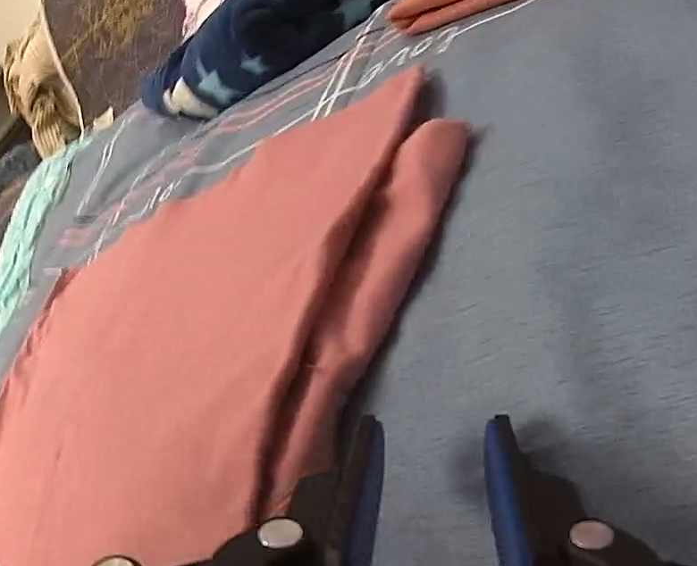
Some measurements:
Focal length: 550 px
> Which has the larger depth value, the spot at <227, 245> or the spot at <357, 484>?
spot at <227, 245>
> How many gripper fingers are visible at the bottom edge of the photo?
Two fingers
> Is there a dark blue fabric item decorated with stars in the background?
Yes, a dark blue fabric item with stars is visible in the background.
> How far into the scene is the dark blue star-patterned garment seen at <285, 29>, counting from the camera in m? Roughly is fine.
0.41
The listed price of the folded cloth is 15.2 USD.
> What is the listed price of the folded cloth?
15.2 USD
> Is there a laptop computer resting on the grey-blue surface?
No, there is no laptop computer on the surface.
> Report the depth value at the spot at <491, 142>. (in m) Roughly is fine.
0.20
> What's the distance to the spot at <174, 405> from the camera position in m? Roughly is fine.
0.23
